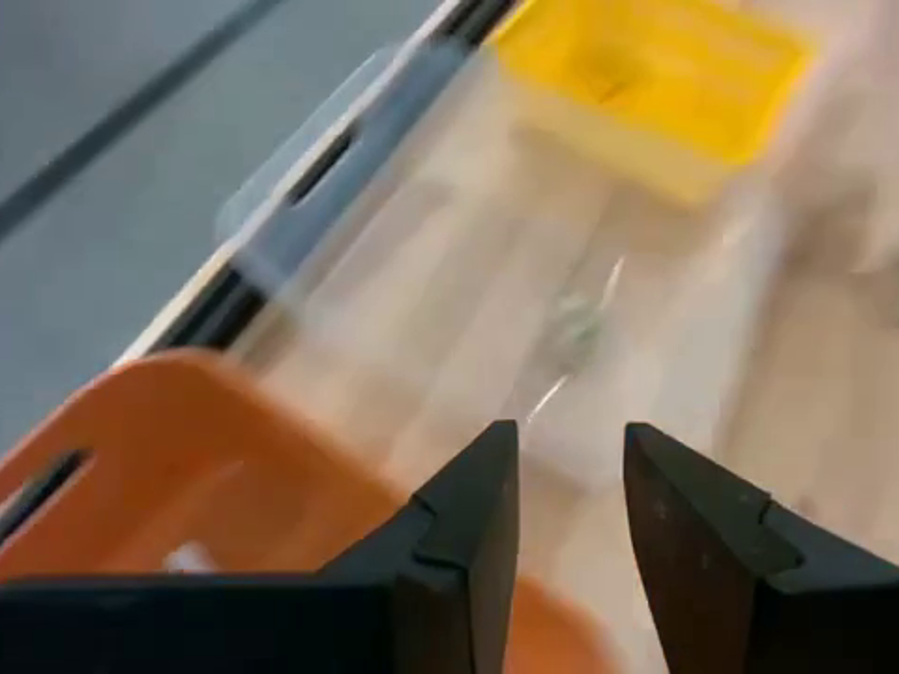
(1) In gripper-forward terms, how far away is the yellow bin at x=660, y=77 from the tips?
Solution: 32.9 centimeters ahead.
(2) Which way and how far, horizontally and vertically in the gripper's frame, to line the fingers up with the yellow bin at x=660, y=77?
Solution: The gripper should go 8.0 centimeters to the right and 8.3 centimeters up.
